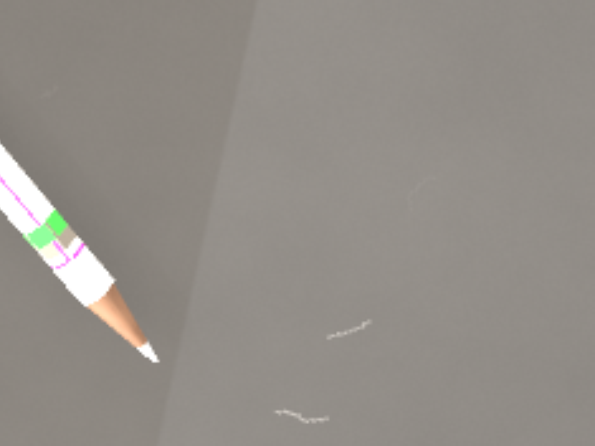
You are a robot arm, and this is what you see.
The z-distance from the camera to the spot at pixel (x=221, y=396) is 25.3 centimeters.
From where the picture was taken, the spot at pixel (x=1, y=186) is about 22.4 centimeters away.
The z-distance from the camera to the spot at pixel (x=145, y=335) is 24.6 centimeters.
